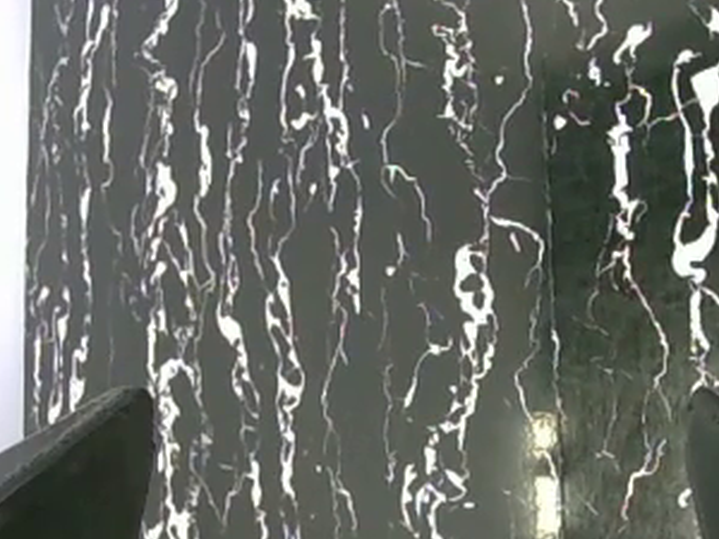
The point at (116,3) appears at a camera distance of 81.2 centimetres.
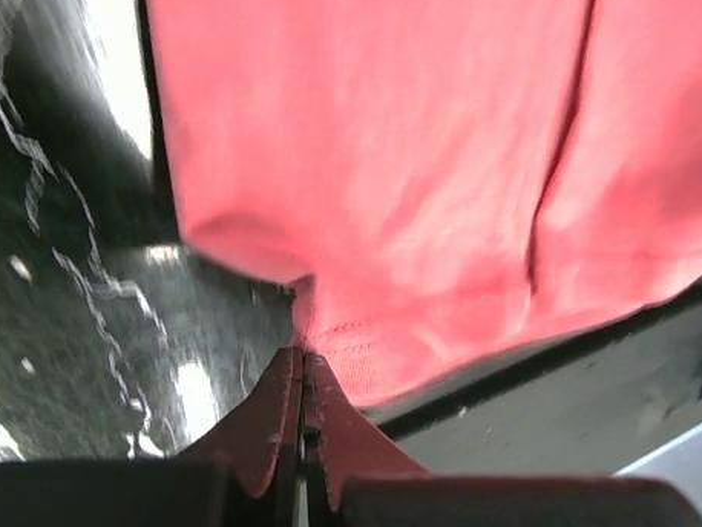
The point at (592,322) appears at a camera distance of 27.4 centimetres.
